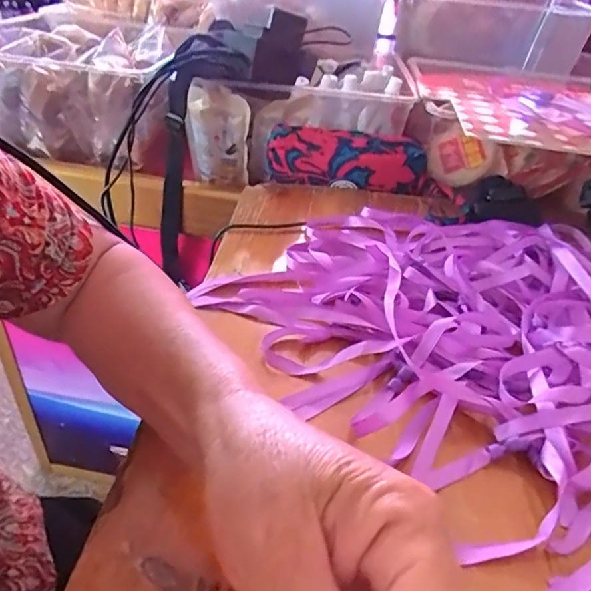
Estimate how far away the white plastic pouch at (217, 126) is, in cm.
64.1
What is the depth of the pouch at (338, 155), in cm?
58.8
